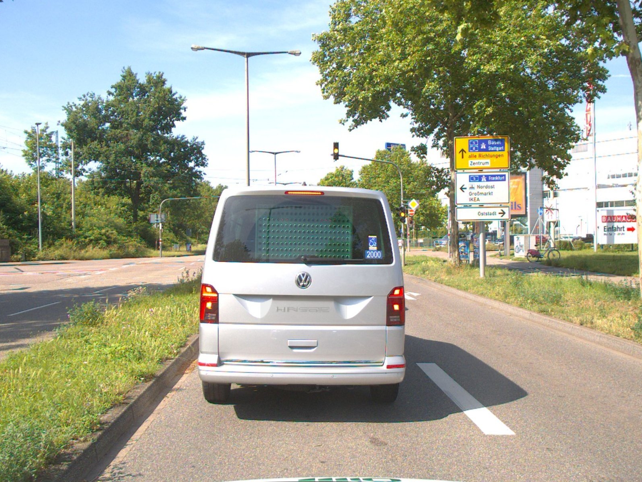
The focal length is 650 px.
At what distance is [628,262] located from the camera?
30.4 m

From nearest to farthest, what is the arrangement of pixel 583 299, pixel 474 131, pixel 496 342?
pixel 496 342
pixel 583 299
pixel 474 131

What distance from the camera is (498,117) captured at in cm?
2564

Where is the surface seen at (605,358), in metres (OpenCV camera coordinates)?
(3.80, 1.49, 8.69)

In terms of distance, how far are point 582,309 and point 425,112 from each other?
13.8 m

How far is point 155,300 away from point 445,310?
6222 mm

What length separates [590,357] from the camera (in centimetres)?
870

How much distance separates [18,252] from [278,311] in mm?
49051

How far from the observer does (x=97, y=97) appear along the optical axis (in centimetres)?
7583

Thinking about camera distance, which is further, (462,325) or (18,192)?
(18,192)

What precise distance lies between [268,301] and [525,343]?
5.77 m

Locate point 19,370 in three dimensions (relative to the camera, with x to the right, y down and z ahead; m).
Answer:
(-3.03, 1.24, 6.48)

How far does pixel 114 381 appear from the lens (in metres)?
5.63

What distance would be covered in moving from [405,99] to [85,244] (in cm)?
3521

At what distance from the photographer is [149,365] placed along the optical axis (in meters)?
6.46

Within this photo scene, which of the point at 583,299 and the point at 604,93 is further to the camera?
the point at 604,93

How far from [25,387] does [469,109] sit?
858 inches

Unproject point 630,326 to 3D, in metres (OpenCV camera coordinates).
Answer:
(4.74, 1.25, 9.97)

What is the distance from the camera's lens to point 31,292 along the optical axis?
22255mm

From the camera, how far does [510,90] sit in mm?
22001

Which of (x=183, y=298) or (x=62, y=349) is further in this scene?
(x=183, y=298)

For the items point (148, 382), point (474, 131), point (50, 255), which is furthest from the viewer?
point (50, 255)

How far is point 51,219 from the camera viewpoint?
5304 centimetres
